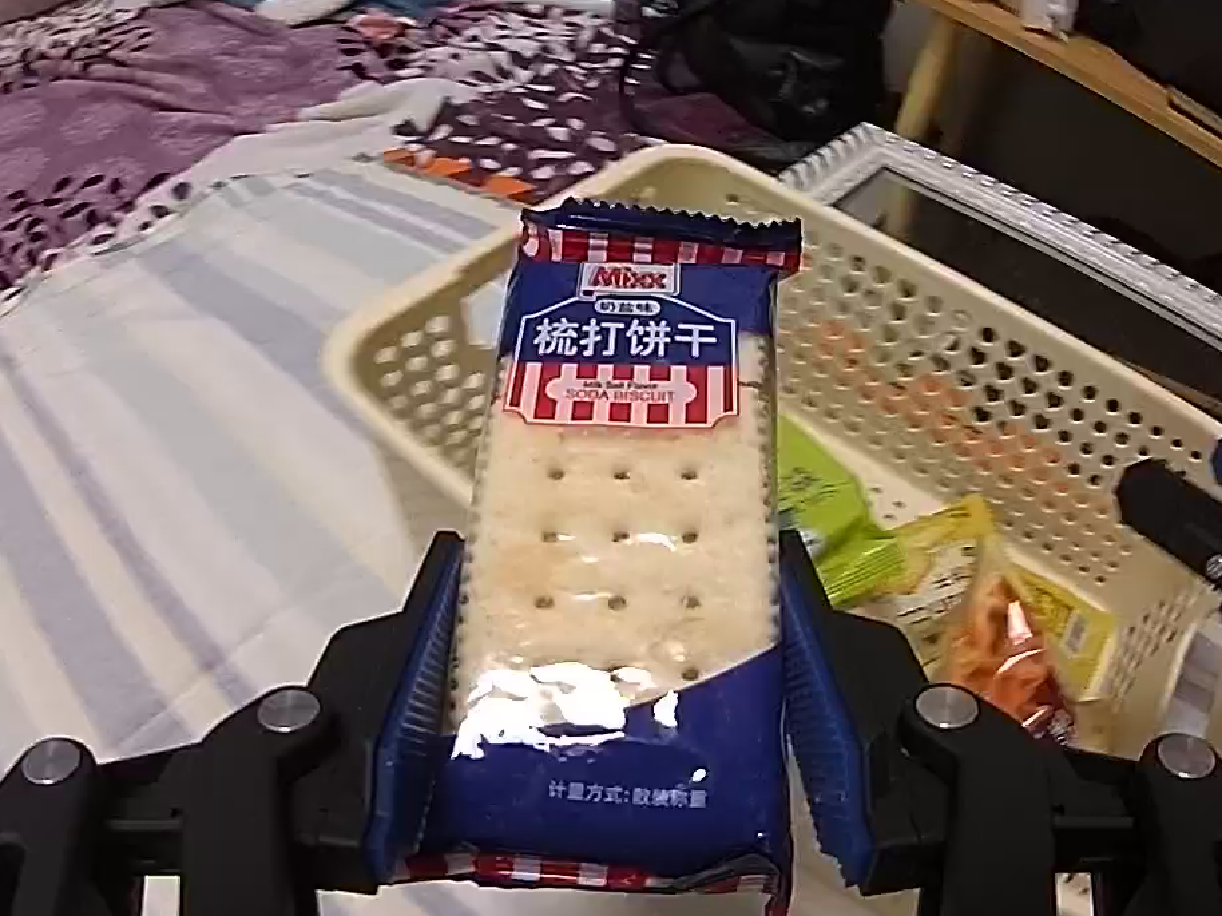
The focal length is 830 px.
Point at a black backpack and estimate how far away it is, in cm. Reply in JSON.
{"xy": [786, 6], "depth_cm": 69.5}
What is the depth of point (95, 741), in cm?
22.8
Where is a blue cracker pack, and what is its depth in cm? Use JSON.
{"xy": [615, 754], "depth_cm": 8.7}
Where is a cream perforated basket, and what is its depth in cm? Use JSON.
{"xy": [927, 380], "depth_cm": 31.3}
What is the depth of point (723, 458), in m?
0.114
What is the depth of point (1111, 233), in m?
0.756
